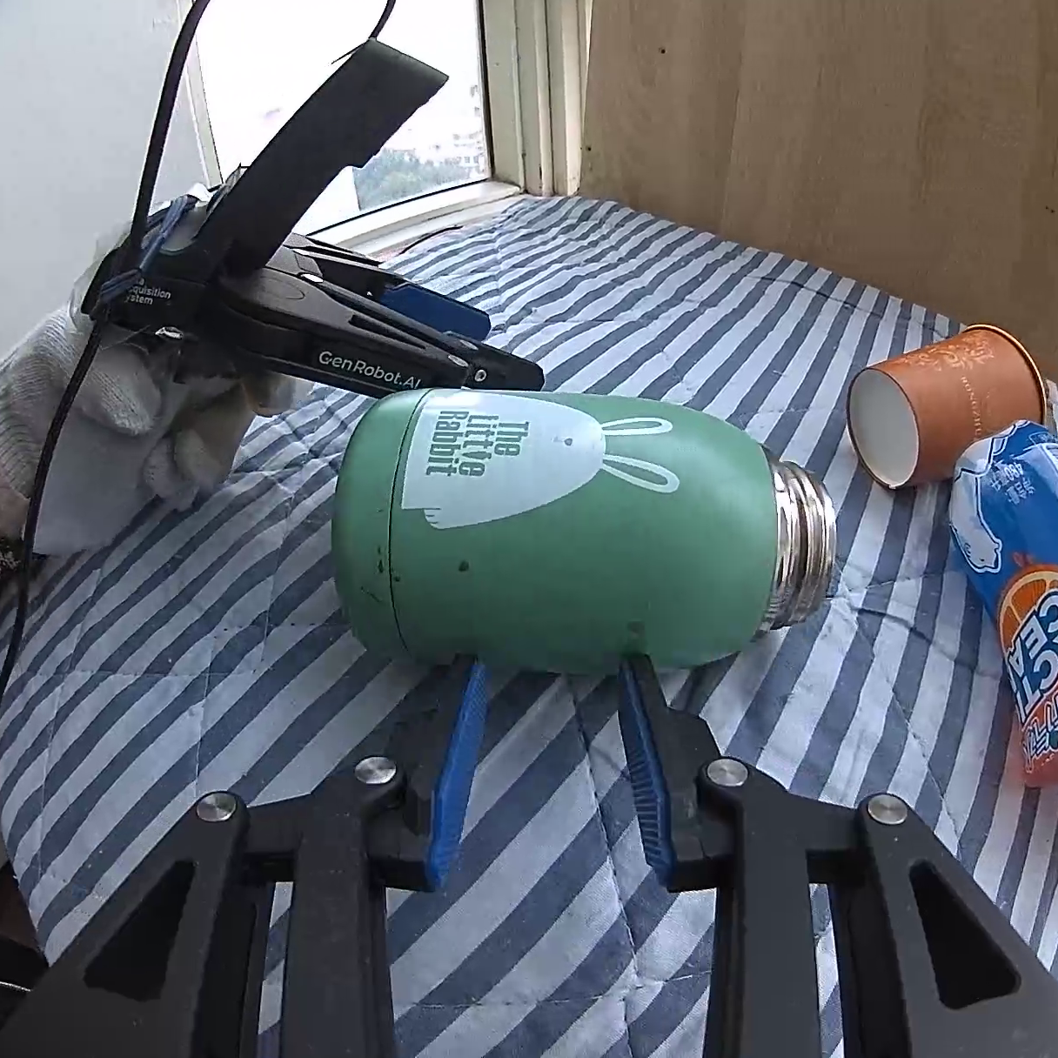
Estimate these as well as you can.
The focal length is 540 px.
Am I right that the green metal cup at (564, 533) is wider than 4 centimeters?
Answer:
Yes
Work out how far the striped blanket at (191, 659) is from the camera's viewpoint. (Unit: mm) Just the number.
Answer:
157
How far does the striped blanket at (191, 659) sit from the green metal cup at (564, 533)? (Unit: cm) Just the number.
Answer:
14.4
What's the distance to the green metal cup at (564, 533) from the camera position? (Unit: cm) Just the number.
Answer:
11.3
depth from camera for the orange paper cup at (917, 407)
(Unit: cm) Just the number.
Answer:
16.7
